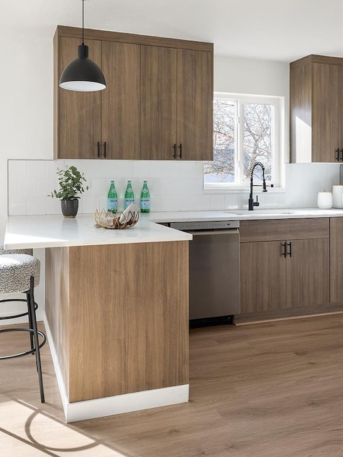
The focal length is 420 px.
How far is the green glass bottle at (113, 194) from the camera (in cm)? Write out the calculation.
Edges: (112, 180), (112, 213)
Real size ≈ 30.2 cm
Apparent size = 213 - 180 = 33 px
Depth = focal length × real size / apparent size = 420 × 30.2 / 33 = 384.4 cm
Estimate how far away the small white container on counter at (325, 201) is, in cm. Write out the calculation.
Edges: (324, 191), (324, 209)
Real size ≈ 19.2 cm
Apparent size = 209 - 191 = 18 px
Depth = focal length × real size / apparent size = 420 × 19.2 / 18 = 448.0 cm
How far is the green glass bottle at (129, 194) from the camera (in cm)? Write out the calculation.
Edges: (128, 180), (127, 207)
Real size ≈ 25.7 cm
Apparent size = √((128 - 127)² + (207 - 180)²) = 27 px
Depth = focal length × real size / apparent size = 420 × 25.7 / 27 = 399.8 cm
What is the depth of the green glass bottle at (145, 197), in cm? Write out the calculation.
Edges: (145, 180), (145, 213)
Real size ≈ 30.8 cm
Apparent size = 213 - 180 = 33 px
Depth = focal length × real size / apparent size = 420 × 30.8 / 33 = 392.0 cm
